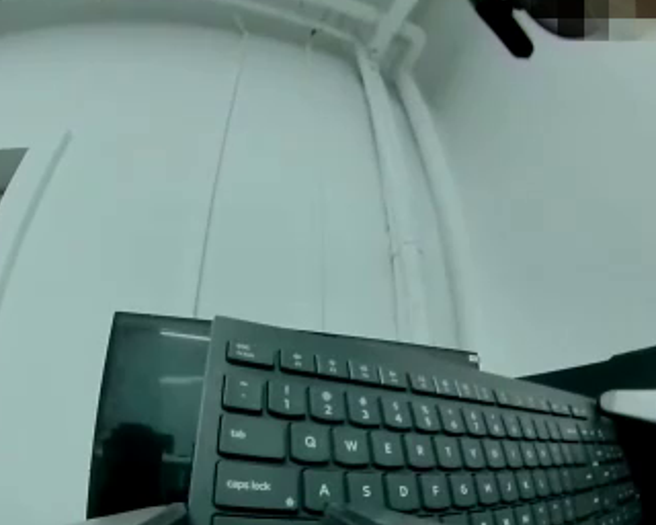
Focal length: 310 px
### Where in the image can you see the keyboard?
(x=413, y=443)

### Measure the straight-line distance from pixel (x=456, y=331) to pixel (x=339, y=236). Measure in cm.
About 43.2 centimetres apart.

### Which of pixel (x=277, y=210) and pixel (x=329, y=78) is at the greater distance from the camera?
Pixel (x=329, y=78) sits farther back.

